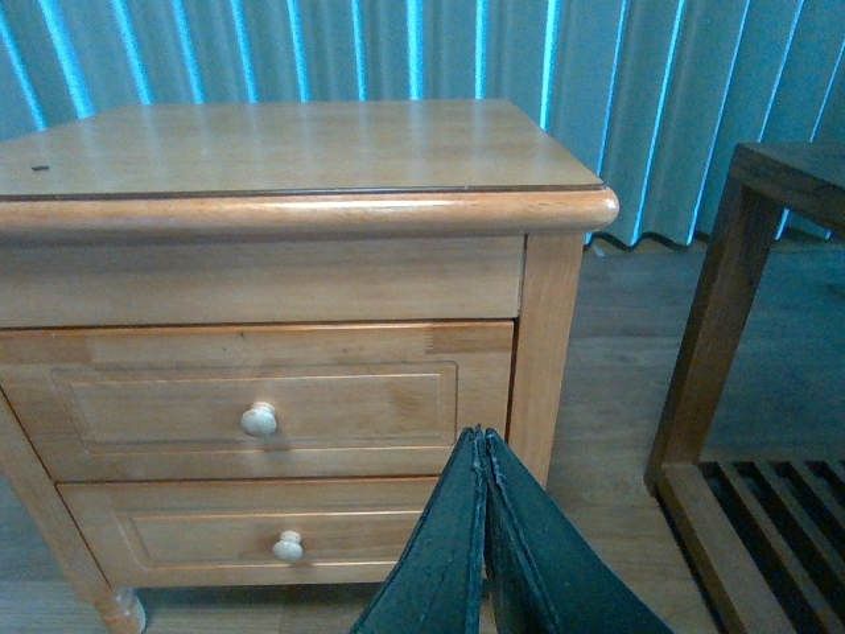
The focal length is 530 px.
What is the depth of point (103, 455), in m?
0.417
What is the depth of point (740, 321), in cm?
59.2
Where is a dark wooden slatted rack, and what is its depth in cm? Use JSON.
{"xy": [705, 357], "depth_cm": 61.9}
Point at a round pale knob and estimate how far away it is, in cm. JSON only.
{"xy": [260, 419], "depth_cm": 37.8}
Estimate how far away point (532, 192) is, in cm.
31.6
